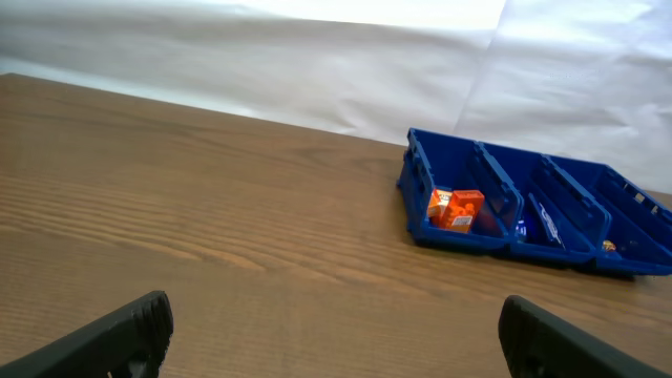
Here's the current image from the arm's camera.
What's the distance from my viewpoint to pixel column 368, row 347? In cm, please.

Measured from the camera, pixel column 368, row 347 is 27.6 centimeters away.

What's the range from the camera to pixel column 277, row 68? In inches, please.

Seen from the camera, pixel column 277, row 68 lies at a depth of 22.0 inches.

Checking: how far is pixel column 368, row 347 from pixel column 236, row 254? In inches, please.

The distance of pixel column 368, row 347 from pixel column 236, row 254 is about 5.9 inches.

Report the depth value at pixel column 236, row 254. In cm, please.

From where the picture was taken, pixel column 236, row 254 is about 33.4 centimeters away.

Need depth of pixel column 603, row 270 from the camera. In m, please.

Pixel column 603, row 270 has a depth from the camera of 0.399 meters.

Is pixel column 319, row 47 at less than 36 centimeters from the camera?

no

